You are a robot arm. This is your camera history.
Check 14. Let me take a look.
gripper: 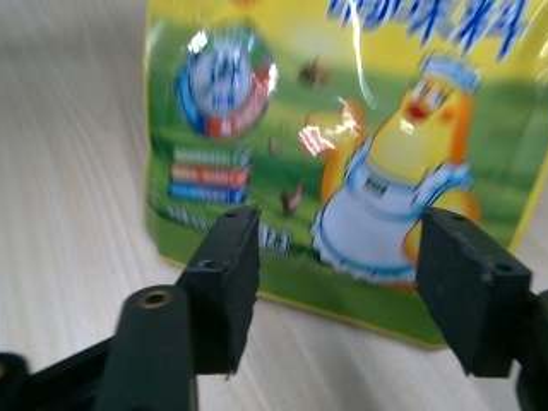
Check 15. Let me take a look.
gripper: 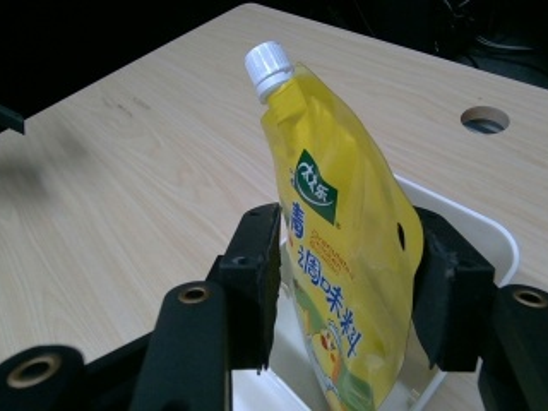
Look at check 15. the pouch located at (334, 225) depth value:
3.3 inches
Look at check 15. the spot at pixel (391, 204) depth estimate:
3.0 inches
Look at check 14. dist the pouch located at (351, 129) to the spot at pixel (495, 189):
2.1 inches
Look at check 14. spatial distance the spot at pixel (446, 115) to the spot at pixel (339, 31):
1.8 inches
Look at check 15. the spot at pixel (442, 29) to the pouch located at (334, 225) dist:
67.4 inches
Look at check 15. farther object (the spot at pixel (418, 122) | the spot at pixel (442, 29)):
The spot at pixel (442, 29)
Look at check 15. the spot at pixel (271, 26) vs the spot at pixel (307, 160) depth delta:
22.2 inches
